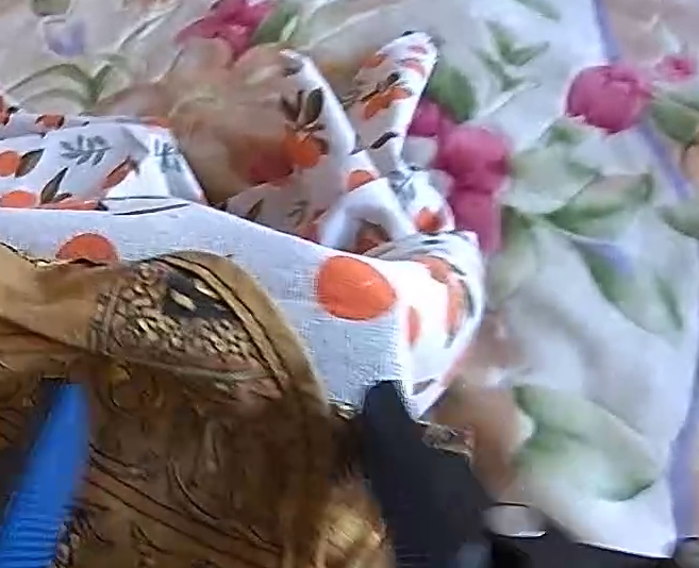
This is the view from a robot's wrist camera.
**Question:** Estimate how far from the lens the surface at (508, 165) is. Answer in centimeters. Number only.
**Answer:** 51.6

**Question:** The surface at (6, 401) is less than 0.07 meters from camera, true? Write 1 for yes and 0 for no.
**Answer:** 0

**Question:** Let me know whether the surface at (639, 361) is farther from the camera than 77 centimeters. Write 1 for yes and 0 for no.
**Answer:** 0

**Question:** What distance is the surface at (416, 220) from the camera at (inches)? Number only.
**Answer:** 15.9

